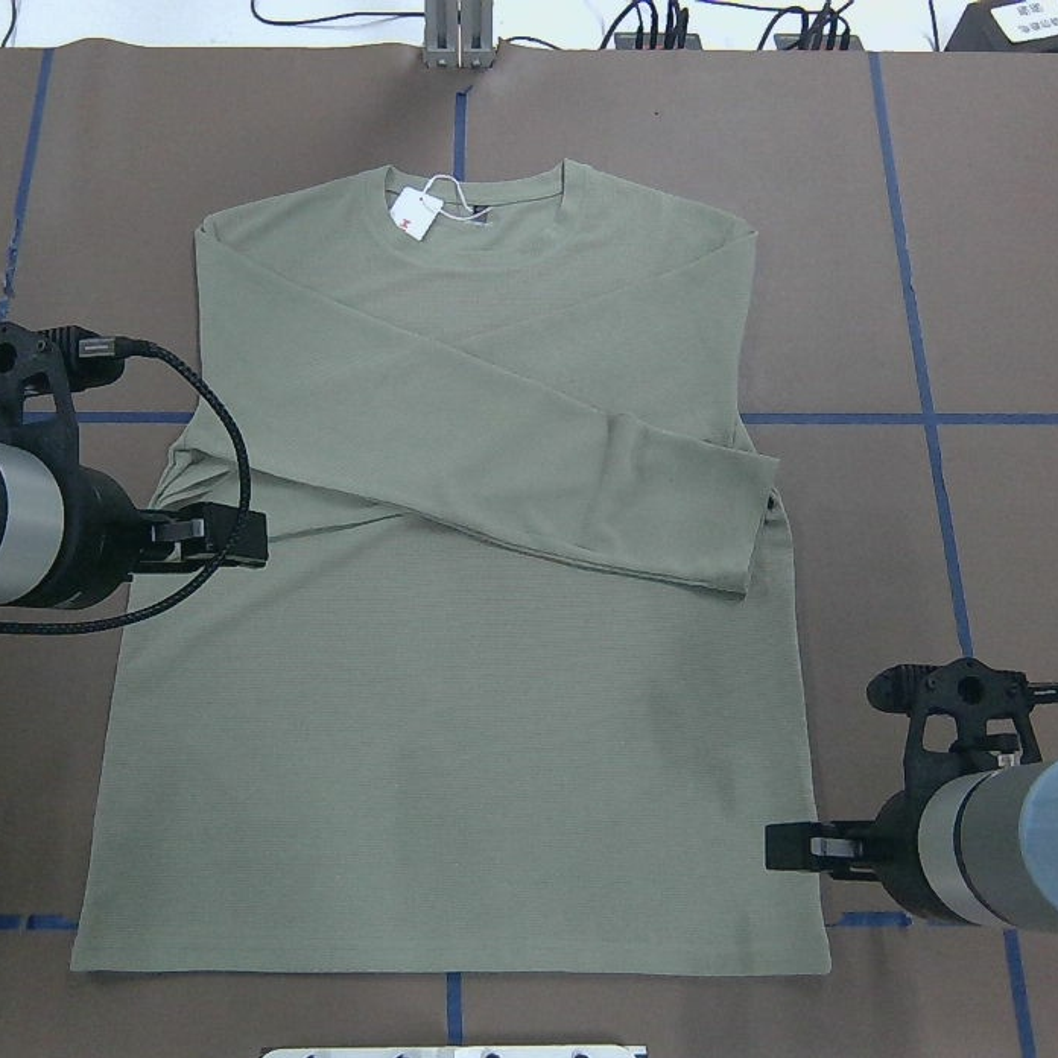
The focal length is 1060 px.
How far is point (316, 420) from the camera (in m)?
0.890
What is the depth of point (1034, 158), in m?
1.000
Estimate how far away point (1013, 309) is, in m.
0.940
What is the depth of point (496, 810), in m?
0.786
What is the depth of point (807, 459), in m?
0.891
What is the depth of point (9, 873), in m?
0.761
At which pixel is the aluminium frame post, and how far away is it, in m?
(458, 34), 0.991 m
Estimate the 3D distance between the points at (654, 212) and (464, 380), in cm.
24.7
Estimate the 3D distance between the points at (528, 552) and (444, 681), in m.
0.125
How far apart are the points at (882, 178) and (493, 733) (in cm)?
63.3
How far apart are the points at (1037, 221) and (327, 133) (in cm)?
66.4
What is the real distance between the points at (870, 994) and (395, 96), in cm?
87.0
